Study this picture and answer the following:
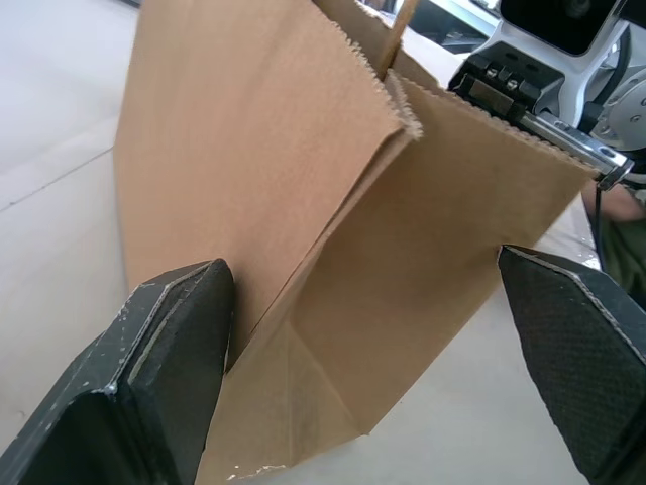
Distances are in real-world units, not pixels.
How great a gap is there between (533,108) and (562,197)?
7.8 cm

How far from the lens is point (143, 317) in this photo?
6.4 cm

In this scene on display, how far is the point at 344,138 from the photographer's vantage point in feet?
0.237

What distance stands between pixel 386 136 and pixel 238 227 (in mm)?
47

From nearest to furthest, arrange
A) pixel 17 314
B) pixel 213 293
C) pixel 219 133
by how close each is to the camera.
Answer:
pixel 213 293
pixel 219 133
pixel 17 314

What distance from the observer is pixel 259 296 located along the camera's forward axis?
8.5 cm

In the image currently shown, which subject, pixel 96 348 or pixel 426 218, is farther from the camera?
pixel 426 218

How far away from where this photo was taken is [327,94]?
78 millimetres

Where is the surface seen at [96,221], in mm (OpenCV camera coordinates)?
(-119, -10, 205)

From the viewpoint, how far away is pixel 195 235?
4.55 inches

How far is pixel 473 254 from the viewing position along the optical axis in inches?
3.92

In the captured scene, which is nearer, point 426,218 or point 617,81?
point 426,218

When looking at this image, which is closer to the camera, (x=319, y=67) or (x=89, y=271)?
(x=319, y=67)

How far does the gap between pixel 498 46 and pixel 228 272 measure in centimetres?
15.5

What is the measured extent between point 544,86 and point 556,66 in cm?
1.9

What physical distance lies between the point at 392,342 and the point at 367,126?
72 millimetres

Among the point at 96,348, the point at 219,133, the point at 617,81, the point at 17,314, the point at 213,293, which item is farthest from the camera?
the point at 617,81

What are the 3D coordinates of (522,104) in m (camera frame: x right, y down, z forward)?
(0.077, -0.054, 0.155)

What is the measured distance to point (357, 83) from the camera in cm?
7.2

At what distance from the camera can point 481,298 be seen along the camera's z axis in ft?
0.355

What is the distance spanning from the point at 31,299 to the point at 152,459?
0.144 m

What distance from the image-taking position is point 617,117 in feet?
0.837

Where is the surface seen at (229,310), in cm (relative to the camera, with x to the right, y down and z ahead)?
(-2.2, 1.6, 9.1)
